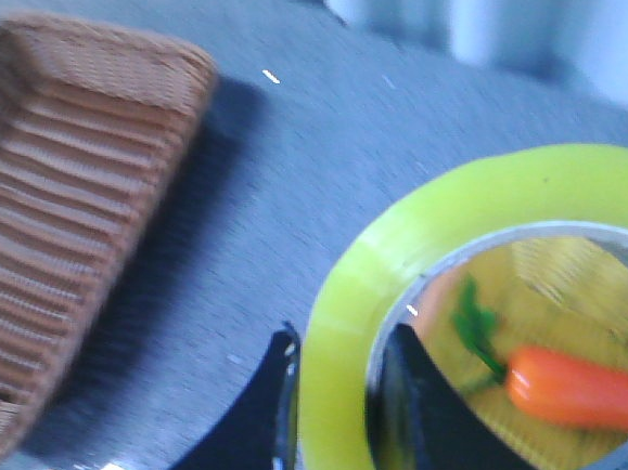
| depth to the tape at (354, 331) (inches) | 4 |
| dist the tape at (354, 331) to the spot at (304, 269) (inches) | 13 |
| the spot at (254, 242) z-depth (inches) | 18 |
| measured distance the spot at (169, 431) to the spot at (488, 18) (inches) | 17 |
